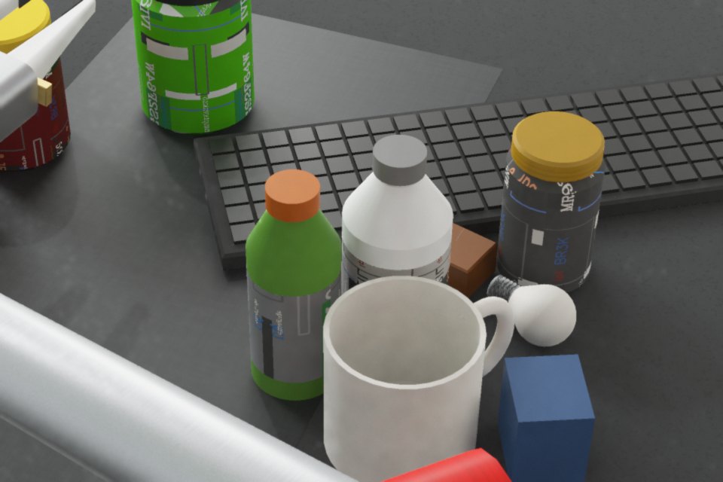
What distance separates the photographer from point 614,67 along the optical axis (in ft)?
3.86

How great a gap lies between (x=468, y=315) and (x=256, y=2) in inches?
18.74

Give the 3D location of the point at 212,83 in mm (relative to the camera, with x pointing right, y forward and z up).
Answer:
(-104, 1070, 110)

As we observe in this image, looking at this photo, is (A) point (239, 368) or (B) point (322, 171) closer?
(A) point (239, 368)

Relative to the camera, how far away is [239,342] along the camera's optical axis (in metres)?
0.94

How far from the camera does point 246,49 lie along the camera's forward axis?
42.48 inches

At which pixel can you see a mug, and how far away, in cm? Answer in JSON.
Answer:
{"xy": [405, 351], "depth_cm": 89.8}

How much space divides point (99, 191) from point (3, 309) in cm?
41.4

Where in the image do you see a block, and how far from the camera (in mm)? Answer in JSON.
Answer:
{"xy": [545, 419], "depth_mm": 825}

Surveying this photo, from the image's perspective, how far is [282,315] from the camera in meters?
0.86

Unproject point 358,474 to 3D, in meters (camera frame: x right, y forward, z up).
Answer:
(-0.002, 0.852, -0.130)

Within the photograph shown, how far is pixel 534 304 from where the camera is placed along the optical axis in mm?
922

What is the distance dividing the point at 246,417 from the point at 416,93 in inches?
13.64

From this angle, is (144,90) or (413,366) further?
(144,90)

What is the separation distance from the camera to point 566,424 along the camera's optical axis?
0.83 meters

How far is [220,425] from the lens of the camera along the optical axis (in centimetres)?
56.8

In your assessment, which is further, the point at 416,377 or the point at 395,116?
the point at 395,116

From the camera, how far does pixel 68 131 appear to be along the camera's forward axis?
1.08m

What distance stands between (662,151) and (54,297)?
42.7 cm
